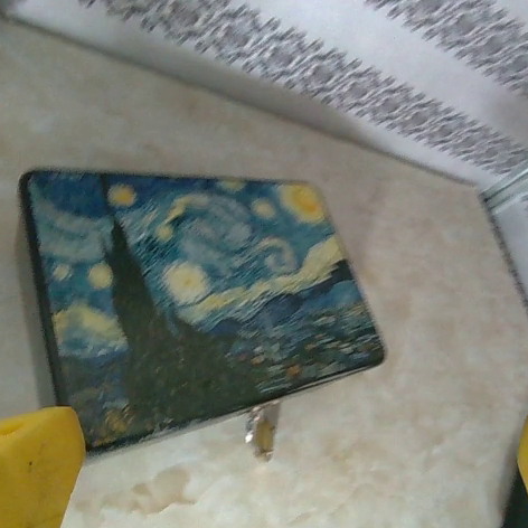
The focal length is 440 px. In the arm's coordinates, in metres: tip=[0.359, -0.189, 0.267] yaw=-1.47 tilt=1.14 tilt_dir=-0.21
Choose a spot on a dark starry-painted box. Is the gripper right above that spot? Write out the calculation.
Dark starry-painted box: pixel (200, 299)
Where the gripper would land: (70, 517)
Gap right in the image ≈ 0.032 m
Gap up in the image ≈ 0.124 m
Image right, in the arm's axes = (cos(yaw), sin(yaw)) = (cos(-1.47), sin(-1.47)) = (0.101, -0.995)
Image up, in the arm's axes = (-sin(yaw), cos(yaw)) = (0.995, 0.101)
Move = gap right * image right + gap up * image up = 0.032 * (0.101, -0.995) + 0.124 * (0.995, 0.101) = (0.127, -0.019) m
Target = tip + move = (0.359, -0.189) + (0.127, -0.019) = (0.486, -0.208) m
Length of the move = sqrt(0.127^2 + (-0.019)^2) = 0.128 m
Lined up (within 0.02 m)? 0.128 >= 0.02, so no
